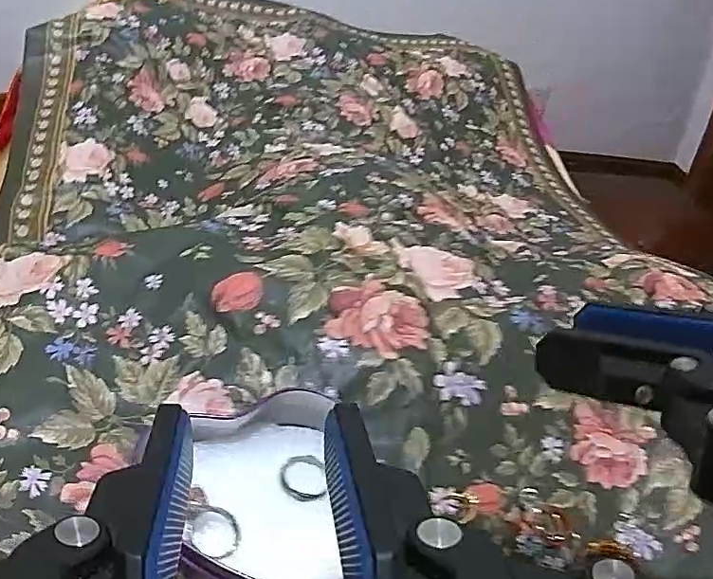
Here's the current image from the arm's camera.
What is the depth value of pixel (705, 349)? about 15.1 cm
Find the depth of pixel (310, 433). about 25.1 cm
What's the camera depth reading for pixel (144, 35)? about 63.3 cm
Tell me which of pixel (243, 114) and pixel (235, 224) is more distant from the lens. pixel (243, 114)
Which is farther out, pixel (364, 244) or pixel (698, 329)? pixel (364, 244)
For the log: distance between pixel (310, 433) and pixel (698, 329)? about 16.5 cm
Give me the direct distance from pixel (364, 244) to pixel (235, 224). about 9.5 cm
